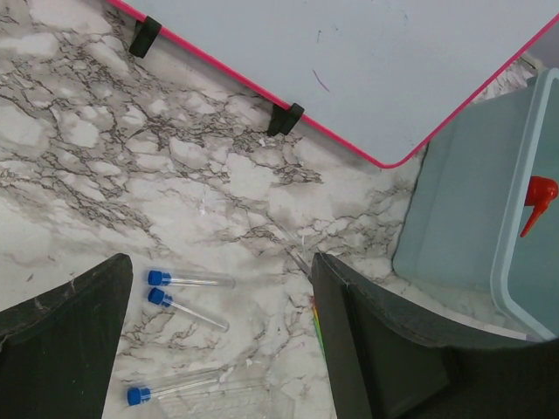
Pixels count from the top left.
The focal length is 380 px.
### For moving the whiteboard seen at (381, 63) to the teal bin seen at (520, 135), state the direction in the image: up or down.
down

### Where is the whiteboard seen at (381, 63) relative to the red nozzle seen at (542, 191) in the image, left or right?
left

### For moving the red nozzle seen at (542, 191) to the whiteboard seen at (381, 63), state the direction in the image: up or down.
up

